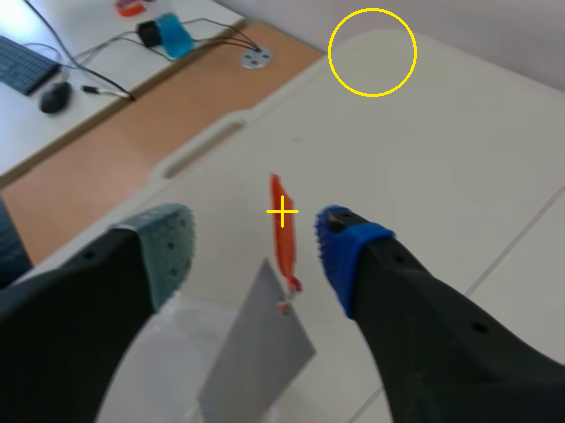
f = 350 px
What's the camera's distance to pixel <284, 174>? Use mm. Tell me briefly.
322 mm, roughly.
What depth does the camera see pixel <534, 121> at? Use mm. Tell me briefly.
About 304 mm.
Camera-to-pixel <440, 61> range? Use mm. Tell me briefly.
The camera is 361 mm from pixel <440, 61>.
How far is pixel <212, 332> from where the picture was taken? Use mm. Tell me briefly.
About 259 mm from the camera.
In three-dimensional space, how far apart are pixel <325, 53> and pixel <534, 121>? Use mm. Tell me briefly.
540 mm
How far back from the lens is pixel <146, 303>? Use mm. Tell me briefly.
Close to 85 mm.
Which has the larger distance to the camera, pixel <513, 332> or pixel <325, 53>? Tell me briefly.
My answer is pixel <325, 53>.
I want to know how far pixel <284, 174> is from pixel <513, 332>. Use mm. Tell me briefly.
approx 213 mm
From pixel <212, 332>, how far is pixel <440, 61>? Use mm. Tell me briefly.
It comes to 346 mm.
